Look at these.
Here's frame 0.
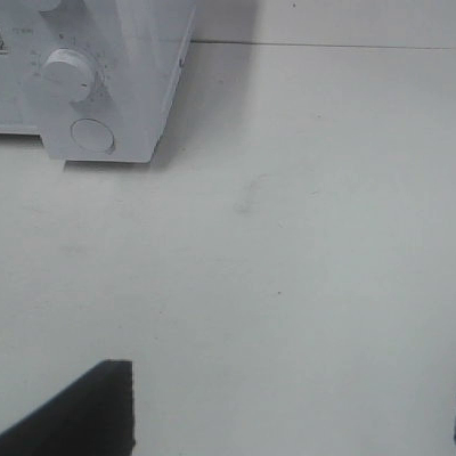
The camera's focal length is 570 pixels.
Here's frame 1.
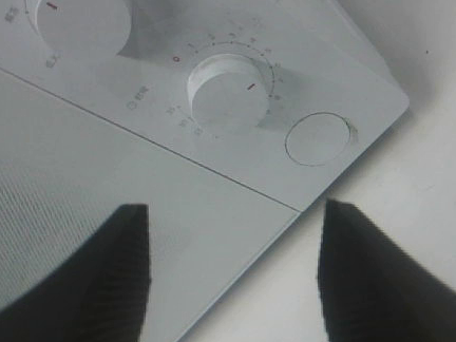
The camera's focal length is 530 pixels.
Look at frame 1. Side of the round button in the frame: right.
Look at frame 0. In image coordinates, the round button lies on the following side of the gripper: left.
